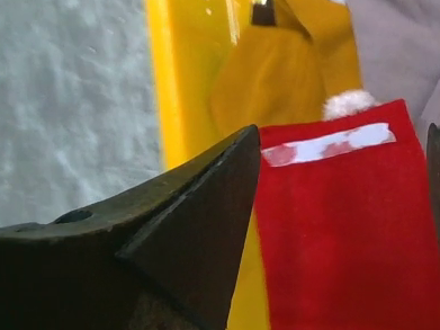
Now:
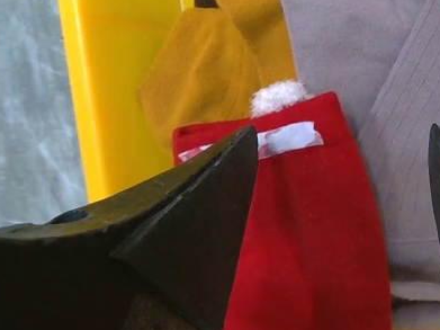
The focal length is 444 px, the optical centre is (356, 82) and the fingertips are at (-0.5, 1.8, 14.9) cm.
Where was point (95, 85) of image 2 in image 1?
[179, 87]
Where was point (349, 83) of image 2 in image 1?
[403, 95]
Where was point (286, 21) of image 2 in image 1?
[356, 41]
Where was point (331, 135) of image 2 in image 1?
[402, 134]
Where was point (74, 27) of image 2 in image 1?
[162, 35]
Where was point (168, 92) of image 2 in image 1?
[236, 98]
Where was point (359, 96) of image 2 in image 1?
[411, 105]
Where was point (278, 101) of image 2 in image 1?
[352, 107]
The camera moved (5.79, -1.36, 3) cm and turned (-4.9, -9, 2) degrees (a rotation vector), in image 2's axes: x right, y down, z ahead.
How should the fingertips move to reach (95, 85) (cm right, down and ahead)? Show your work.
Match in image 1: (179, 87)
Lens distortion: small
Corrected for the turn = (179, 87) rotated by (4.9, 9, -2) degrees = (255, 54)
Shift in x = 255 - 95 = 160 px
Pixels from centre = 255 - 356 = -101 px
Depth = (focal length * move right - pixels from centre * move ahead) / shift = (444 * 5.79 - (-101) * 3) / 160 = (2570.76 - (-303)) / 160 = 2873.76 / 160 = 18.0 cm
Right of the camera = (x - centre x) * depth / focal length = (95 - 356) * 18.0 / 444 = -10.6 cm
Down from the camera = (y - centre y) * depth / focal length = (85 - 82) * 18.0 / 444 = 0.1 cm
From the fingertips = (right, down, depth) - fingertips = (-10.6, 0.1, 18.0) - (-0.5, 1.8, 14.9) = (-10.1, -1.7, 3.1) cm
If I closed now, would that point be between the fingertips? no
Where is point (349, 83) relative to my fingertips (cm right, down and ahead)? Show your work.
Match in image 1: (403, 95)
Lens distortion: small
Corrected for the turn = (403, 95) rotated by (4.9, 9, -2) degrees = (475, 54)
Shift in x = 475 - 349 = 126 px
Pixels from centre = 475 - 356 = 119 px
Depth = (focal length * move right - pixels from centre * move ahead) / shift = (444 * 5.79 - 119 * 3) / 126 = (2570.76 - 357) / 126 = 2213.76 / 126 = 17.6 cm
Right of the camera = (x - centre x) * depth / focal length = (349 - 356) * 17.6 / 444 = -0.3 cm
Down from the camera = (y - centre y) * depth / focal length = (83 - 82) * 17.6 / 444 = 0.0 cm
From the fingertips = (right, down, depth) - fingertips = (-0.3, 0.0, 17.6) - (-0.5, 1.8, 14.9) = (0.2, -1.8, 2.7) cm
If I closed now, would that point be between the fingertips? no
